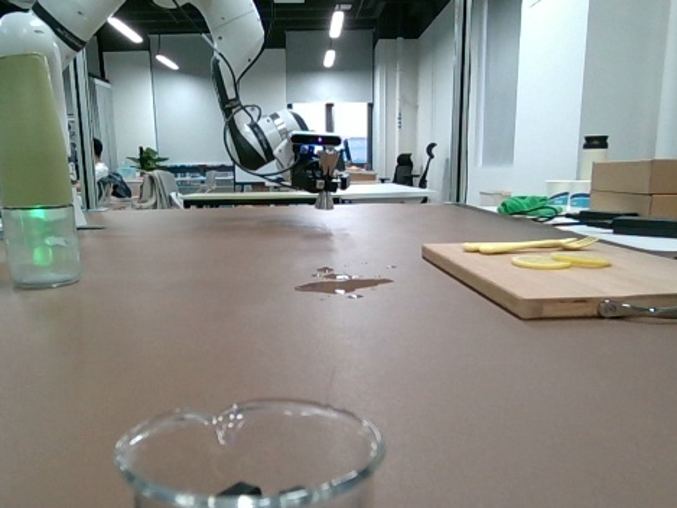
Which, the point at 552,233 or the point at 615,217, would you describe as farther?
the point at 615,217

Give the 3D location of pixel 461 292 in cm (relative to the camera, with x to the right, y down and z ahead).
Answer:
(11.7, 3.7, 53.8)

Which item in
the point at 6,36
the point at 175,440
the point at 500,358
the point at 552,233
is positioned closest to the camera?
the point at 175,440

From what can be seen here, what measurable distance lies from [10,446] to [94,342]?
15.3 centimetres

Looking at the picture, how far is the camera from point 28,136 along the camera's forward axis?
1.799 ft

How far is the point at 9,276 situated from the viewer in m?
0.634

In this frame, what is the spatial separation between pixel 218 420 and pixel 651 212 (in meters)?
1.190

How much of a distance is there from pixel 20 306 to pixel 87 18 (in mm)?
702

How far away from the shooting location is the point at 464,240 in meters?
0.929

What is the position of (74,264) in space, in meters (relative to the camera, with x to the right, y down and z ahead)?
(-0.289, 0.012, 0.597)

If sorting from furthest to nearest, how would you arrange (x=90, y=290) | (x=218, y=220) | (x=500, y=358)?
(x=218, y=220) > (x=90, y=290) > (x=500, y=358)

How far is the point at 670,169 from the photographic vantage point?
3.666 ft

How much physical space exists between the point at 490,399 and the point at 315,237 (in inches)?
27.86

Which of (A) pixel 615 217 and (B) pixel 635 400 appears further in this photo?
(A) pixel 615 217

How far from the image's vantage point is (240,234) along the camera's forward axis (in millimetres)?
1040

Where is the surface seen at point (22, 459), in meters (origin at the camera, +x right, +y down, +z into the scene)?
(-0.130, 0.085, 0.218)

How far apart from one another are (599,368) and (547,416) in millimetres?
85

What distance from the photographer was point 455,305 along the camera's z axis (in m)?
0.485

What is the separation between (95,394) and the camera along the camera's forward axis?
0.286 meters

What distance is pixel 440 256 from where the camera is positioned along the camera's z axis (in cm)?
65.9

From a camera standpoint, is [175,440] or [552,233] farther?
[552,233]

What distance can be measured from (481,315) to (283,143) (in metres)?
0.722

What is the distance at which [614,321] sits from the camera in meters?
0.428
